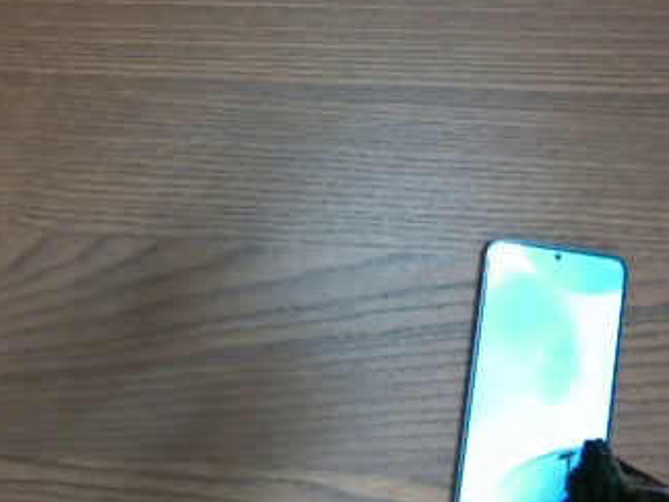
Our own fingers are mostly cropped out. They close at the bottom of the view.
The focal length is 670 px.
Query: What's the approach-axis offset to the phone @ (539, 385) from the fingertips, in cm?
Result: 21.4
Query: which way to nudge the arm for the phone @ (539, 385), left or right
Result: right
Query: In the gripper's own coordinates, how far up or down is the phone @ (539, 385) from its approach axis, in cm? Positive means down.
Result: 14.7
